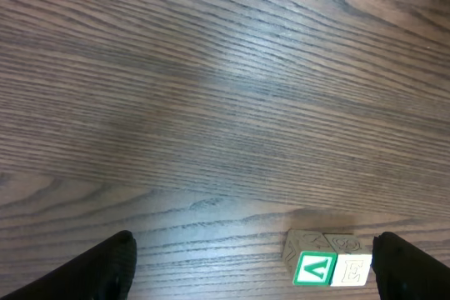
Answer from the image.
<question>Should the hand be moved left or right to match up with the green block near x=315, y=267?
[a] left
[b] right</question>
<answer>[b] right</answer>
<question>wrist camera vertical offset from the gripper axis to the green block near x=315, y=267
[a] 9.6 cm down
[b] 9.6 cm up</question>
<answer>[a] 9.6 cm down</answer>
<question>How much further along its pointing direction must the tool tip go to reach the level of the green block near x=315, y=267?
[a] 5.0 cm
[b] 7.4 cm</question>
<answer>[b] 7.4 cm</answer>
